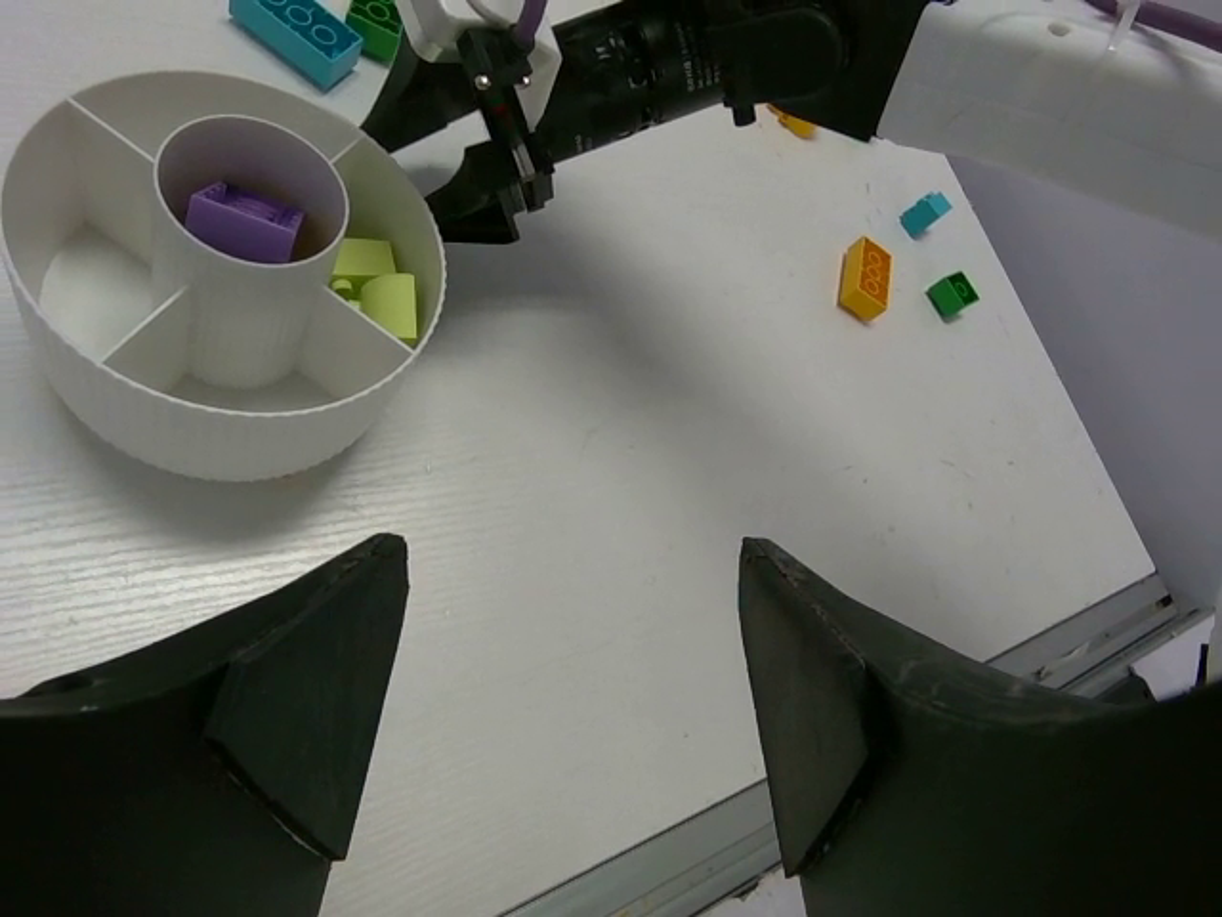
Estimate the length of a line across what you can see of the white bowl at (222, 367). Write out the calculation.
Physical span: about 15.8 cm
Opposite edges: (120, 449), (296, 97)
Apparent span = sqrt((296 - 120)^2 + (449 - 97)^2) = 394 px
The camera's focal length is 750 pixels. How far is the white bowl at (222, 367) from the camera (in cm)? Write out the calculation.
Distance from the camera = focal length * physical span / apparent span = 750 * 15.8 / 394 = 30.1 cm
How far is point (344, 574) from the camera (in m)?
0.119
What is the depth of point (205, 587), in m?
0.309
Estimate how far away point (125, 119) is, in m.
0.282
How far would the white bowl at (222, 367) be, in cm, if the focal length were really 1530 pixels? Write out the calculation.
Distance from the camera = focal length * physical span / apparent span = 1530 * 15.8 / 394 = 61.4 cm
